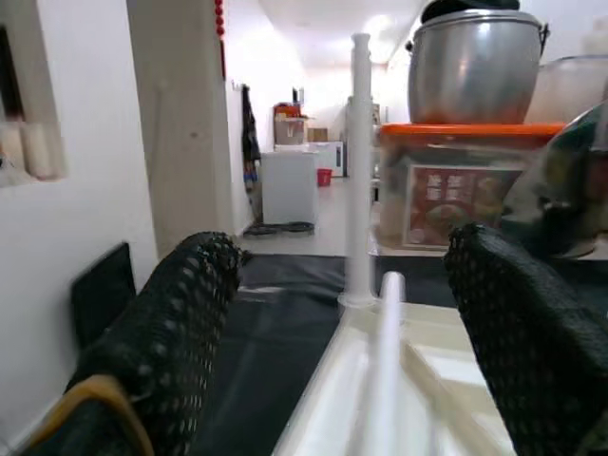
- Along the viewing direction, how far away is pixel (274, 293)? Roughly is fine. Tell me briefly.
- The camera is 60 centimetres from pixel (274, 293).
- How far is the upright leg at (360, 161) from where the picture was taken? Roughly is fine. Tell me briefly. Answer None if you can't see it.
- Estimated at 46 centimetres.
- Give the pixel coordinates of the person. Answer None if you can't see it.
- None
